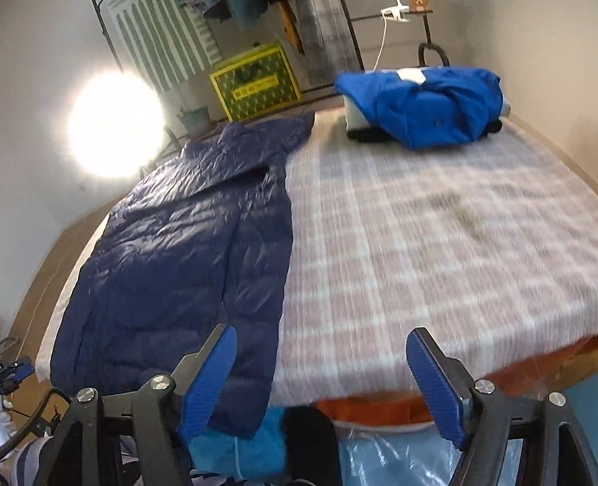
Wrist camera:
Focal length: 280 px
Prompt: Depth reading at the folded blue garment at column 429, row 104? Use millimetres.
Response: 383 mm

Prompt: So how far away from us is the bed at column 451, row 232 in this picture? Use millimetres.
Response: 271 mm

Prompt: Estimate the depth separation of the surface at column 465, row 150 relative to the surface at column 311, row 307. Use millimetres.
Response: 113 mm

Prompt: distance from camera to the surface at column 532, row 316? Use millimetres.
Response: 172 mm

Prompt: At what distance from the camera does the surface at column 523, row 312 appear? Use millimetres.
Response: 179 mm

